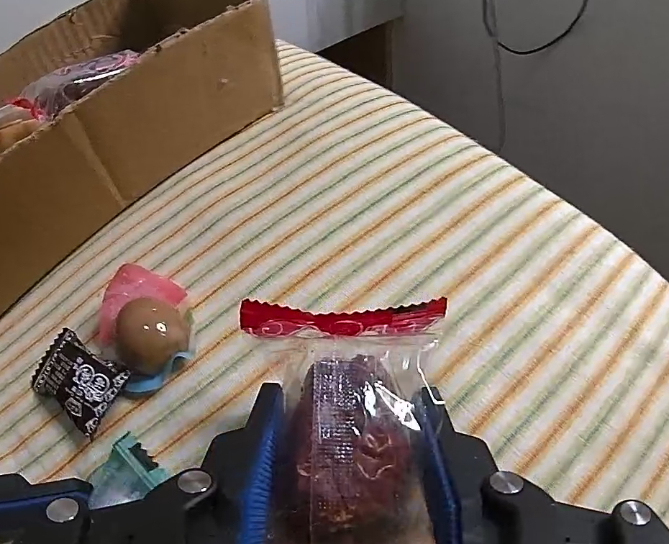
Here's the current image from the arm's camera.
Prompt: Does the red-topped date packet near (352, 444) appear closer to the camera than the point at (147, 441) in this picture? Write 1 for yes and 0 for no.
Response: 1

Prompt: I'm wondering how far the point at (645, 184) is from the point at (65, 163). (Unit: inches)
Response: 21.4 inches

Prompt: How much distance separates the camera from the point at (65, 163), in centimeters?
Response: 14.7 centimeters

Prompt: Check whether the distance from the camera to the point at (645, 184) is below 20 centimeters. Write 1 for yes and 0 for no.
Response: 0

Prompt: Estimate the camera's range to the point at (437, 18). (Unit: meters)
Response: 0.514 meters

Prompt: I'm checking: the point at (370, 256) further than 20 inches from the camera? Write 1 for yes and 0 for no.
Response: 0

